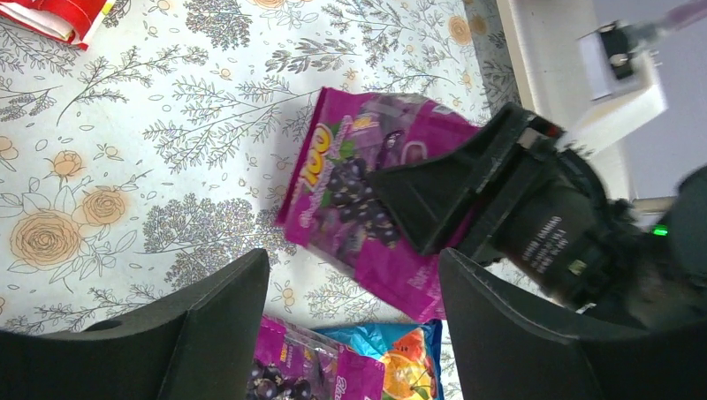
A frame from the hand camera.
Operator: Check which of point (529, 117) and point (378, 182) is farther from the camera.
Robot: point (378, 182)
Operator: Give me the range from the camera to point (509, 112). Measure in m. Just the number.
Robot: 0.19
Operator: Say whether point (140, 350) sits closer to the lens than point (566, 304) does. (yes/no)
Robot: Yes
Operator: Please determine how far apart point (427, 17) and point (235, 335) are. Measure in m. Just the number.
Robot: 0.47
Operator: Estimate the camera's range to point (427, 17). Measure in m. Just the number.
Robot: 0.48
